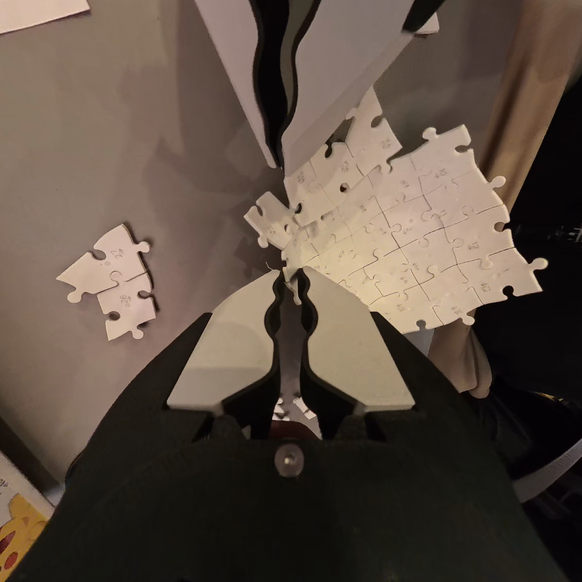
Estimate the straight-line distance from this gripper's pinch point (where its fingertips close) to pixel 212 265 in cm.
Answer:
4.7

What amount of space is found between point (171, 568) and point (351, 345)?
0.204 feet

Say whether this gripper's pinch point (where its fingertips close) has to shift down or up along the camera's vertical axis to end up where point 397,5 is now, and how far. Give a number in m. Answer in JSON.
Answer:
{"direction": "up", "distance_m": 0.047}

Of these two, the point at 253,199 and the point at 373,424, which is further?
the point at 253,199

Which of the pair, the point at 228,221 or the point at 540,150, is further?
the point at 540,150

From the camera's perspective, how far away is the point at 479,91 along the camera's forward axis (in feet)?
0.51

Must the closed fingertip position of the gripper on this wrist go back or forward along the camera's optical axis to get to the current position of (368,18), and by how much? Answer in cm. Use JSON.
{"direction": "back", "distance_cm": 9.0}

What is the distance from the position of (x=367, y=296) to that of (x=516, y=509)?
0.401ft

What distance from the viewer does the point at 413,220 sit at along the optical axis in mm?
143

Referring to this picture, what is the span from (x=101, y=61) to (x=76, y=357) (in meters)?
0.14

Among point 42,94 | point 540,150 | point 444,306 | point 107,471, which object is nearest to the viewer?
point 107,471

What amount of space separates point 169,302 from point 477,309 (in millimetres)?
299

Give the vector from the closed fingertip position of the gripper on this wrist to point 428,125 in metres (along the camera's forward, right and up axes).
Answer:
(0.011, 0.086, 0.094)

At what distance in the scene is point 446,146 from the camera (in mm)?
123

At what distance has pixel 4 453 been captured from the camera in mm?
146

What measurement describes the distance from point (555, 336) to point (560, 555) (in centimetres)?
120.2

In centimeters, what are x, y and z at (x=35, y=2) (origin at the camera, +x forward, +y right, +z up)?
(8.5, -8.9, 10.1)

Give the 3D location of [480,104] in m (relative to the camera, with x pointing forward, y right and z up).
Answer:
(0.160, 0.124, 0.122)

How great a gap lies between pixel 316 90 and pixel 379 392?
3.36 inches

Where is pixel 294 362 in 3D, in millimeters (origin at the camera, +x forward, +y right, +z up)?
(197, 3, -58)

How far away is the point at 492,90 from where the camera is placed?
158 mm

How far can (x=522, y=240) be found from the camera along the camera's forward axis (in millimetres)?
198

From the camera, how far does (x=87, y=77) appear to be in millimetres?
97

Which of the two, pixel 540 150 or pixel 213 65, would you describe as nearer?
pixel 213 65

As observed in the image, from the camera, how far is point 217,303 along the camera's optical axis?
154mm

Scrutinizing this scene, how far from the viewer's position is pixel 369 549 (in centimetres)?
3.9

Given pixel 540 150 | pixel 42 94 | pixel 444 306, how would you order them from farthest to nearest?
pixel 540 150 > pixel 444 306 > pixel 42 94
